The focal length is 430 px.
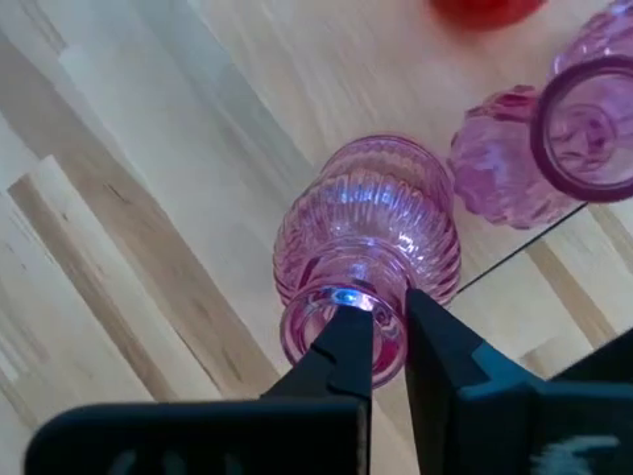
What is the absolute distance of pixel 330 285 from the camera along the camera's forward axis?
0.328ft

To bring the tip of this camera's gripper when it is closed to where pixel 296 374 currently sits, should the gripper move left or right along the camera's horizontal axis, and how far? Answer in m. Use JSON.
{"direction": "left", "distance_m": 0.021}

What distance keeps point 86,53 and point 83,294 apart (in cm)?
16.5

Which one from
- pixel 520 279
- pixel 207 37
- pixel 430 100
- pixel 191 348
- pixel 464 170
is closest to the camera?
pixel 464 170

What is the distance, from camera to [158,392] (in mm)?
308

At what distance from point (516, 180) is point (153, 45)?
0.247 metres

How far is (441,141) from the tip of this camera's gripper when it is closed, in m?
0.137

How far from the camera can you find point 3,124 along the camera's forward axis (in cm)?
31.2

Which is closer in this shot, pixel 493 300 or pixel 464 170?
pixel 464 170

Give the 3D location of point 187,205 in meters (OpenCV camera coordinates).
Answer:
(-0.085, -0.022, 0.293)

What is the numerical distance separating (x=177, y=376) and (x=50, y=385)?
9.9 cm

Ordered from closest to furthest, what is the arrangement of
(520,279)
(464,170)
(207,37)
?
(464,170) → (520,279) → (207,37)

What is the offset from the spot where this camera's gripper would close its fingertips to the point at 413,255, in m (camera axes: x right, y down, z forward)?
(0.008, -0.014, 0.005)

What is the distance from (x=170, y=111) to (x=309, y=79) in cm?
11.1

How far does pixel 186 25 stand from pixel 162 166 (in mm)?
92

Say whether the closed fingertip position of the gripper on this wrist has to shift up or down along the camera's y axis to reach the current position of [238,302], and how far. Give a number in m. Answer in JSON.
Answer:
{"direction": "down", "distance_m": 0.025}

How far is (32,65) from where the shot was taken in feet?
0.997

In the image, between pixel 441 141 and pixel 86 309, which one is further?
pixel 86 309

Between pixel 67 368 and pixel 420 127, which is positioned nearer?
pixel 420 127

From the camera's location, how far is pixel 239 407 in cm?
3.6

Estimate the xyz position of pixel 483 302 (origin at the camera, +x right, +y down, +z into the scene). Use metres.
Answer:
(0.105, 0.041, 0.263)

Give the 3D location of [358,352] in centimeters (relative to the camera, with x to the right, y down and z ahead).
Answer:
(0.7, 2.0, 7.3)

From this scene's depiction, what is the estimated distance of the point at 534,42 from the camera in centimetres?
20.4

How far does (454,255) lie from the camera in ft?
0.408

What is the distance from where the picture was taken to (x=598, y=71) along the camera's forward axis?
101 mm

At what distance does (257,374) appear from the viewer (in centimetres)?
29.4

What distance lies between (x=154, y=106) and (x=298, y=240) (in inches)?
8.49
